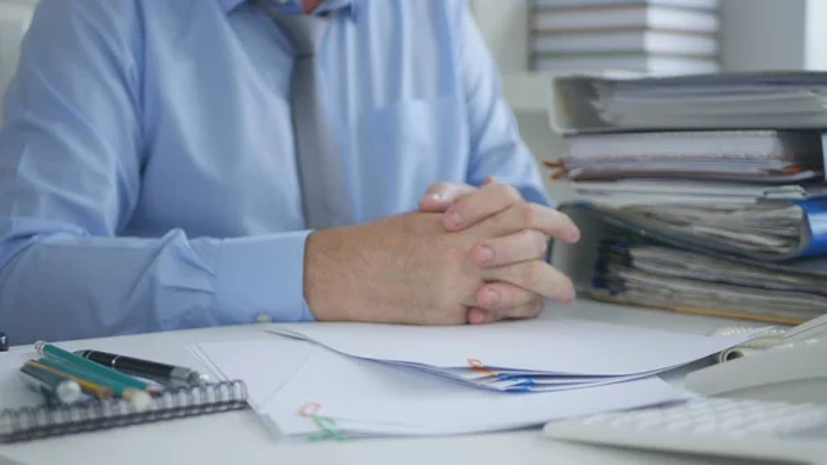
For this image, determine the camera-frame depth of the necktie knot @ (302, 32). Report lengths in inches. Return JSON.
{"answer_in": 66.6}
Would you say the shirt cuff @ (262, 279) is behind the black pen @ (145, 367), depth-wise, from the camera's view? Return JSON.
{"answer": true}
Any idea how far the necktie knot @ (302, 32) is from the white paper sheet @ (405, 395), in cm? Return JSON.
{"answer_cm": 70.1}
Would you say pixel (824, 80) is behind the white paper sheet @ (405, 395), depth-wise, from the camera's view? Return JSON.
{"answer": true}
